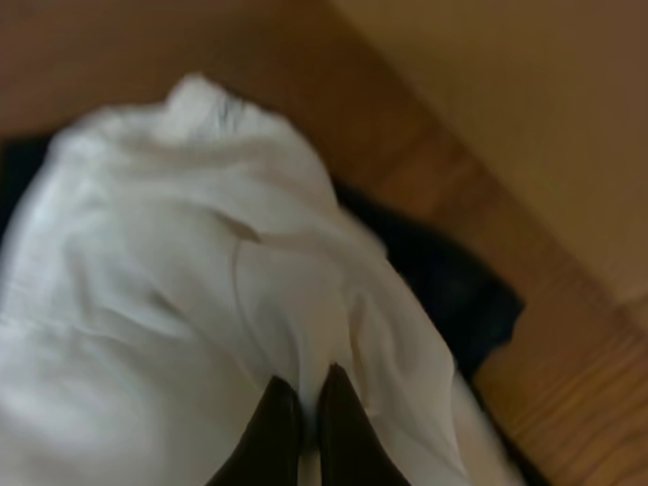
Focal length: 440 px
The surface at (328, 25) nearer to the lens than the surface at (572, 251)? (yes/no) No
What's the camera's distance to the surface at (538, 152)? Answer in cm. 25.5 centimeters
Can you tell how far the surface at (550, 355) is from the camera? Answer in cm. 22.7 centimeters
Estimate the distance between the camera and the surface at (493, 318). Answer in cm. 21.5 centimeters
